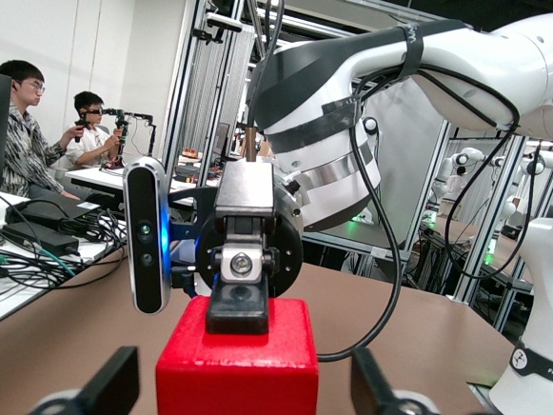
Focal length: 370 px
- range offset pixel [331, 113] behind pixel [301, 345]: 22.6 cm
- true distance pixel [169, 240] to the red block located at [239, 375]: 18.4 cm
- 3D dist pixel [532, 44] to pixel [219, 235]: 40.3 cm
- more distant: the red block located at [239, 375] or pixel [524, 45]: pixel [524, 45]
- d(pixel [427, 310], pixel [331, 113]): 106.5 cm
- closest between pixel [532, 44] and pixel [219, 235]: pixel [219, 235]
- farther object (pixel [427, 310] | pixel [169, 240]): pixel [427, 310]
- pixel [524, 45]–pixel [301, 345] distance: 43.6 cm
